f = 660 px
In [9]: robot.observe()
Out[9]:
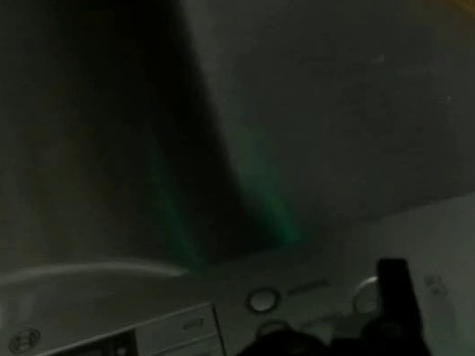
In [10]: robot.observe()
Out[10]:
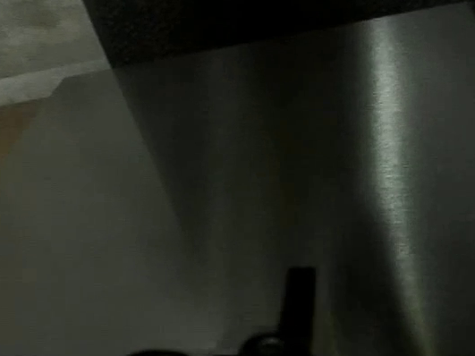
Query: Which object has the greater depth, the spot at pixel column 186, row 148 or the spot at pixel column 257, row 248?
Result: The spot at pixel column 186, row 148 is the farther one.
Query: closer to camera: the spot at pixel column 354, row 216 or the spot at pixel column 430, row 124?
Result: The nearer one is the spot at pixel column 354, row 216.
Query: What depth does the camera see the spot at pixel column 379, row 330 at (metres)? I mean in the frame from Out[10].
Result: Around 0.422 metres.
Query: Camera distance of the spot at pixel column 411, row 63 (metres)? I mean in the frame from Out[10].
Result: Roughly 0.745 metres from the viewpoint.
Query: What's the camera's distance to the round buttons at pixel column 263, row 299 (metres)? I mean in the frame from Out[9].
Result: Approximately 0.242 metres.
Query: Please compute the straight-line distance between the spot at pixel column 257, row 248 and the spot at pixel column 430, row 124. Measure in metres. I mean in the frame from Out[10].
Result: Somewhere around 0.222 metres.
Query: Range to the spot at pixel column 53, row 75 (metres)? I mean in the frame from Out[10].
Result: Roughly 1.067 metres from the viewpoint.
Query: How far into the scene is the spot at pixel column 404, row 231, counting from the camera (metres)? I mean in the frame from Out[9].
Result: The camera is 0.255 metres from the spot at pixel column 404, row 231.
